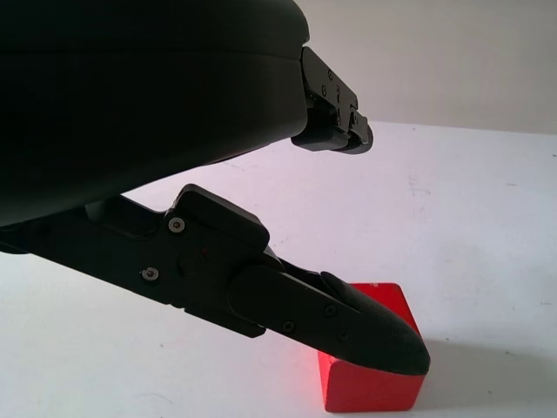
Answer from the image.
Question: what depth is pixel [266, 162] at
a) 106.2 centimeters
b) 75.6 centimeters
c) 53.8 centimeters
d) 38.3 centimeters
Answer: d

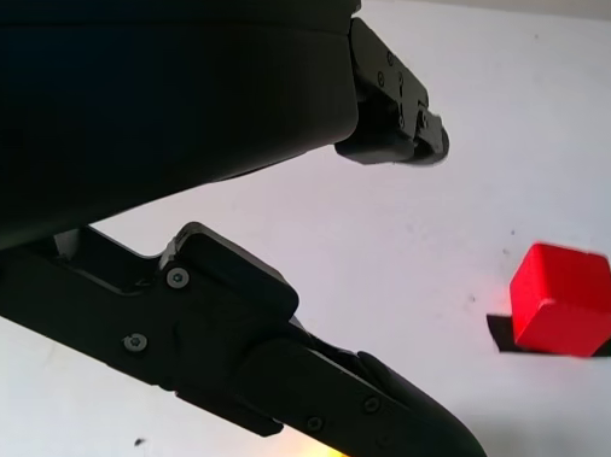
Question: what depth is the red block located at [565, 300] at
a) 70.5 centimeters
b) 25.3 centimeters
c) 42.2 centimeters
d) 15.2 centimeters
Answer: b

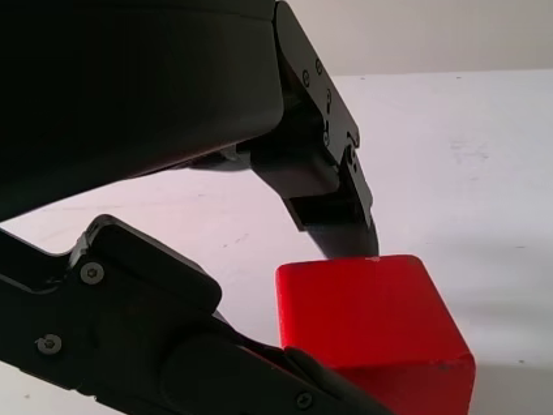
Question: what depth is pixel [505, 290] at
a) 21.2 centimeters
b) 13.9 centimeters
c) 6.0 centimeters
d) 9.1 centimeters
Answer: a

